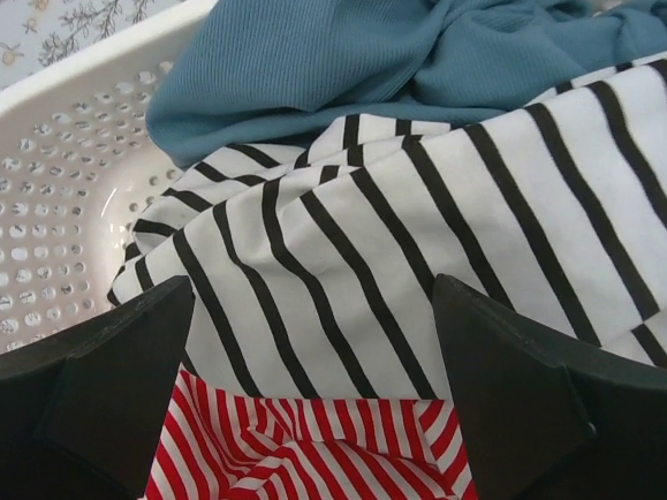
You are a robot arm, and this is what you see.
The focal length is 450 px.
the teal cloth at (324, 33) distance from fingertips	9 cm
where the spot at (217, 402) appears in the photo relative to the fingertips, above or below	Below
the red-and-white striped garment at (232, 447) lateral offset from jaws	Left: 4 cm
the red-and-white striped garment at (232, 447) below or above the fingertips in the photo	Below
